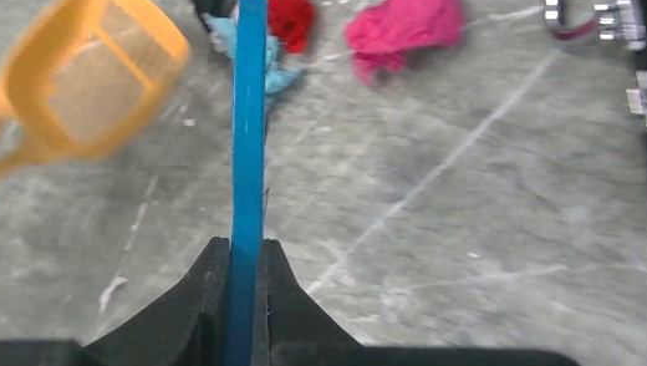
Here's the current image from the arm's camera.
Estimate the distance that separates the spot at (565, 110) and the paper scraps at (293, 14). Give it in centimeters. 16.5 centimeters
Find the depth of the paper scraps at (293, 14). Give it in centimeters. 33.1 centimeters
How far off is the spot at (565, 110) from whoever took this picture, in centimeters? 31.2 centimeters
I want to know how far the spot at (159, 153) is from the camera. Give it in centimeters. 37.2 centimeters
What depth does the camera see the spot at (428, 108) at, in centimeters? 32.9 centimeters
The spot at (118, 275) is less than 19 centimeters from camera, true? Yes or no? no
